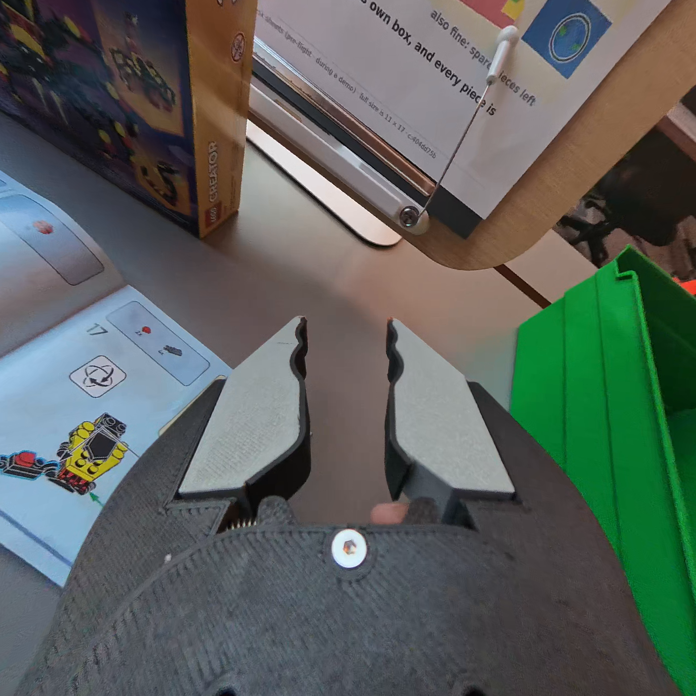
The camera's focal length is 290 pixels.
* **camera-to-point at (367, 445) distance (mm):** 183
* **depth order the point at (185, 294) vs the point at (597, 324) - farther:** point at (597, 324)
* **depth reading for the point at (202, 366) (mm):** 161
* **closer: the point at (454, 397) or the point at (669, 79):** point at (454, 397)
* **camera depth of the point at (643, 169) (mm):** 1372
